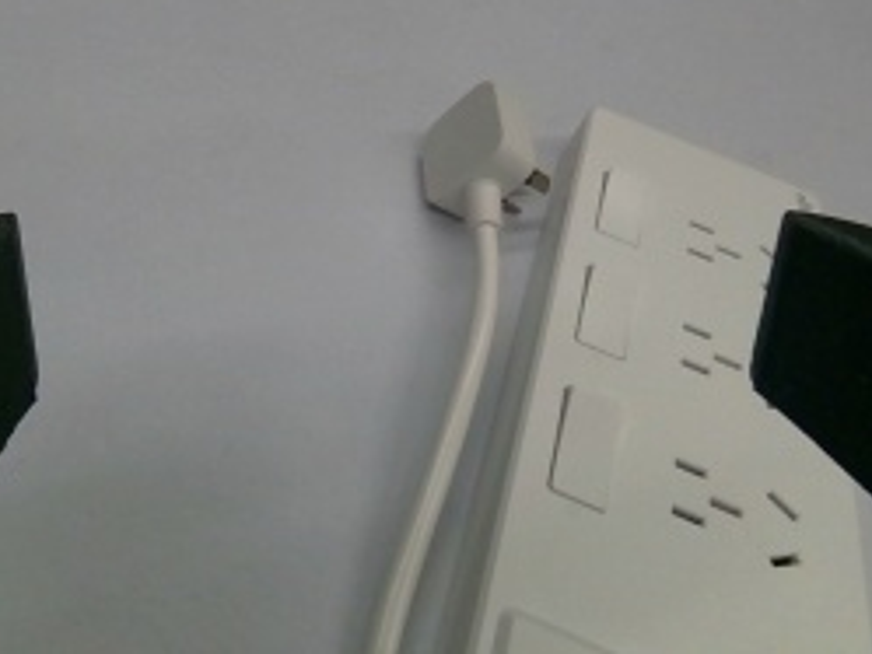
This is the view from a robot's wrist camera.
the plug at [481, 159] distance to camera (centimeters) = 23.6
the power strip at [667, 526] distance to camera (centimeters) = 17.3
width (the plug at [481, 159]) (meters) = 0.036
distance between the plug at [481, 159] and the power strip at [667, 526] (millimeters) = 115
